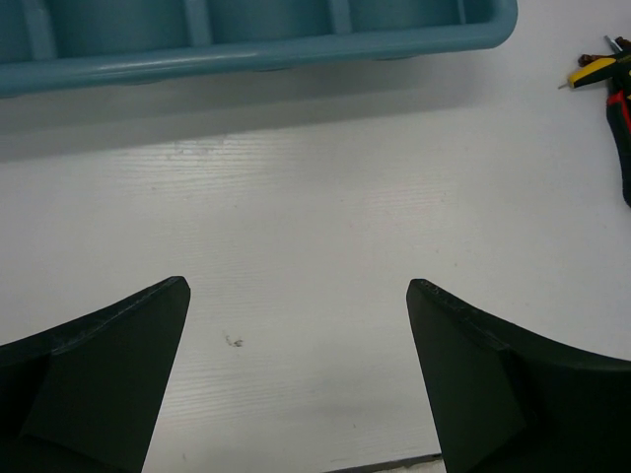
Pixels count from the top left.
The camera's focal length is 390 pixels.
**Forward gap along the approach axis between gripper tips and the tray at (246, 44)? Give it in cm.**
20.8

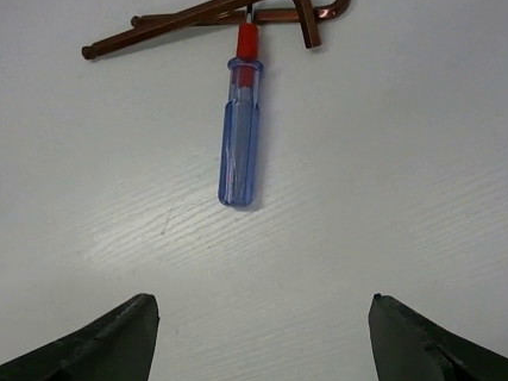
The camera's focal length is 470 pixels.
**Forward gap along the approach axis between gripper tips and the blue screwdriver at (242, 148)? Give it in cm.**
15.7

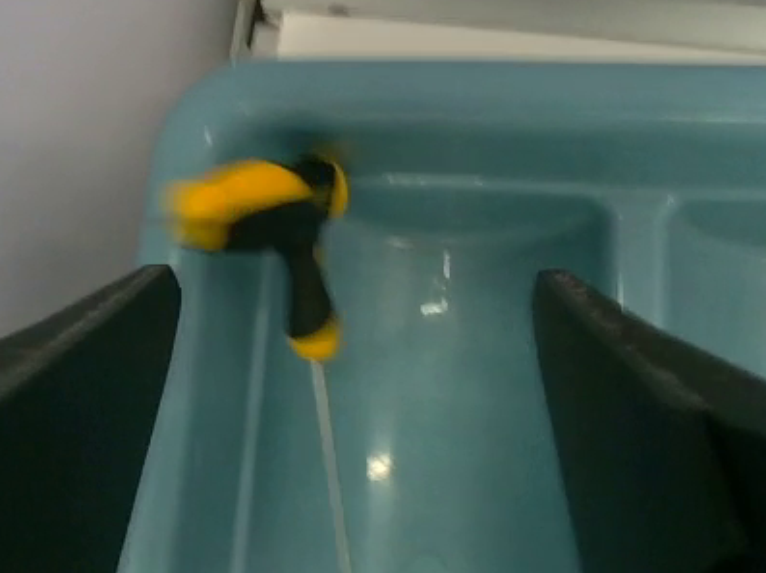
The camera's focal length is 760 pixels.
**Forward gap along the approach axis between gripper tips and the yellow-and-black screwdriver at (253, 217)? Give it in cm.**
3.6

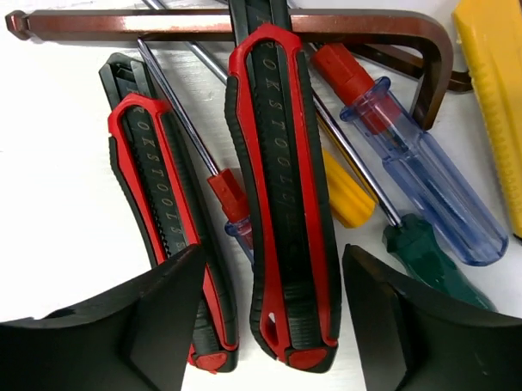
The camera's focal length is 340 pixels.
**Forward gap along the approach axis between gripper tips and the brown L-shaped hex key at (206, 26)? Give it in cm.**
5.0

